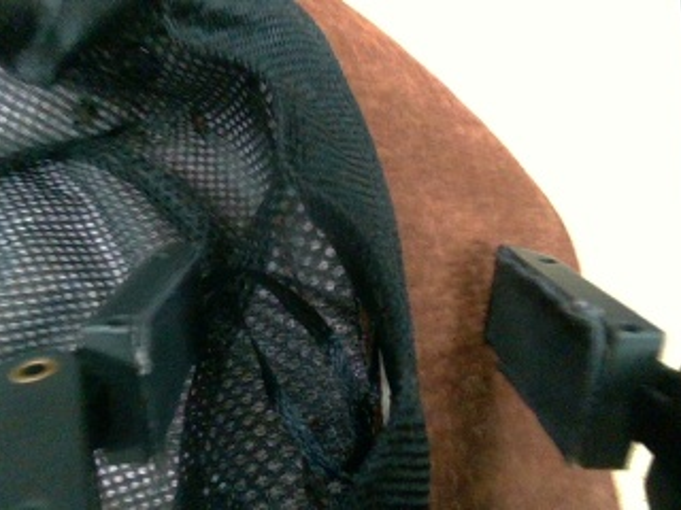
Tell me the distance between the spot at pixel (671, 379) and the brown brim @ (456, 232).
Around 4.9 centimetres
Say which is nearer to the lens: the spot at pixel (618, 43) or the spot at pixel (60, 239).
The spot at pixel (60, 239)
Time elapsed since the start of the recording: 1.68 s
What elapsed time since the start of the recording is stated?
The stated elapsed time is 1.68 seconds.
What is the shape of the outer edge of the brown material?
A smooth, rounded curve
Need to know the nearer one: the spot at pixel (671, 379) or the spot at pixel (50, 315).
The spot at pixel (671, 379)
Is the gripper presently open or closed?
The gripper is open.
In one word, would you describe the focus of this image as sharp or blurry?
Blurry
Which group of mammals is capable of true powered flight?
Bats
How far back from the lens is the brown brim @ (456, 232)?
Around 10.8 centimetres
